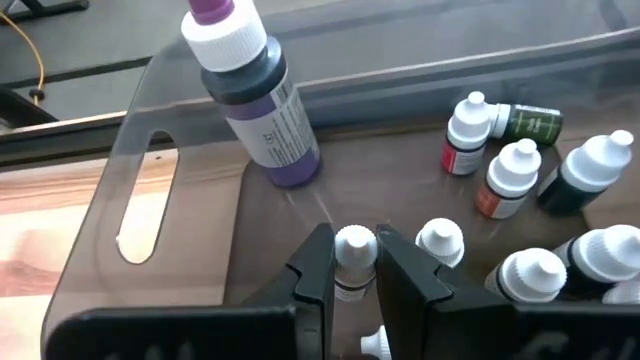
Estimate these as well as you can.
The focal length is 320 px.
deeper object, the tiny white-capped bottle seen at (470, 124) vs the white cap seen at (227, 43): tiny white-capped bottle
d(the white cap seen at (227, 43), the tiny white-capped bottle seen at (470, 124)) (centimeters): 10
